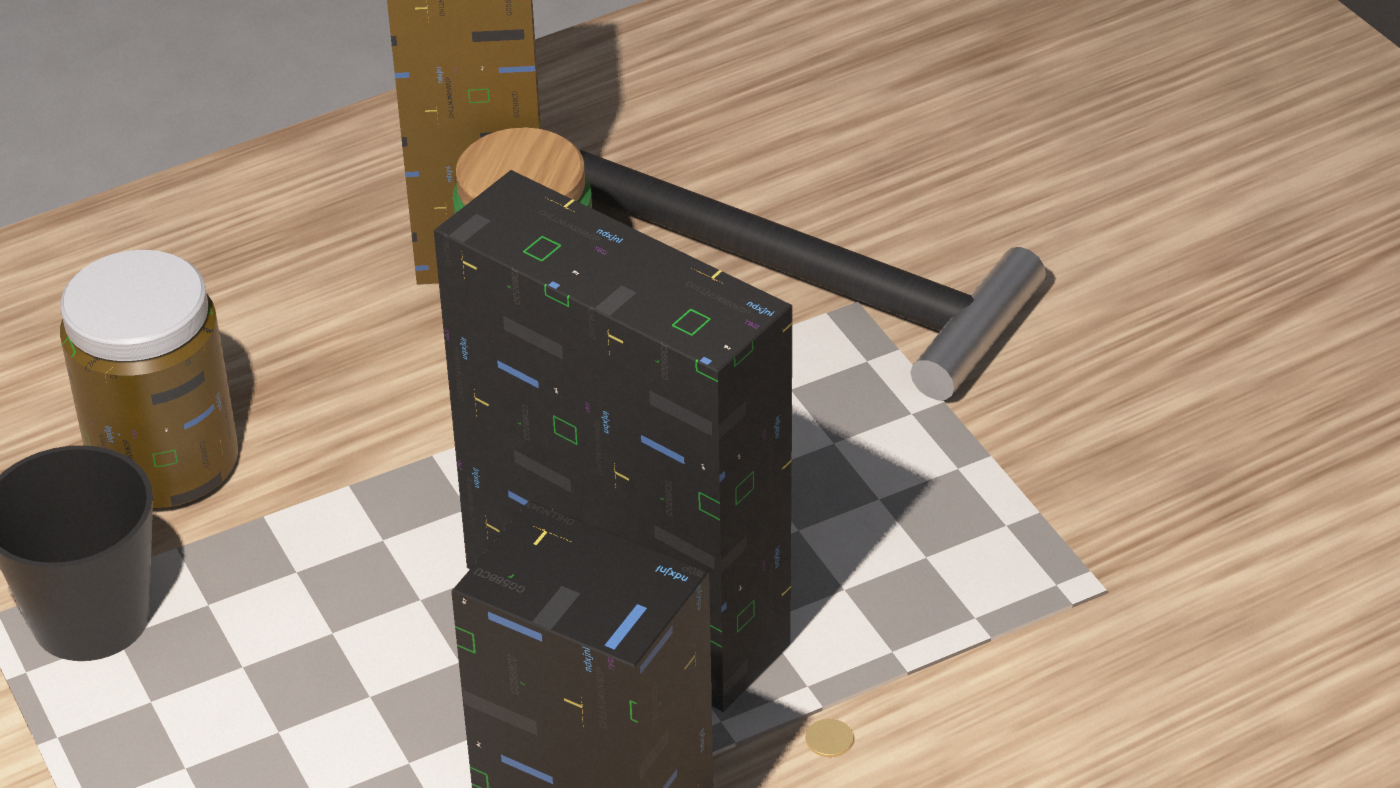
- Depth of the cup at pixel (72,525) from the viewer (metres)? Round it. Reply in plain English.
- It's about 1.5 m away.
- Quick one: depth of the coin at pixel (829,737) (metres)? Round it. Reply in plain English.
- Close to 1.5 m.
- Tell me the distance between the surface at (1260,158) and the hammer at pixel (840,270). Use metres. Round it. Reply in plain English.
- ~0.3 m
- Identify whichever of the box at pixel (623,401) and the hammer at pixel (840,270) lies farther from the camera. Reply in plain English.
- I think the hammer.
- Depth estimate for the surface at (114,319), please. Use metres. Round it. Reply in plain English.
- 1.5 m from the camera.
- distance from camera to the surface at (112,633) (metres)? Round it. Reply in plain English.
- Approximately 1.5 m.
- What's the range from the camera to the surface at (666,239) (metres)? Round it. Reply in plain English.
- Close to 1.7 m.
- Tell me how far into the scene the surface at (1260,158) sits, measured from the camera. Use metres. Round it. Reply in plain English.
- Roughly 1.8 m from the viewpoint.
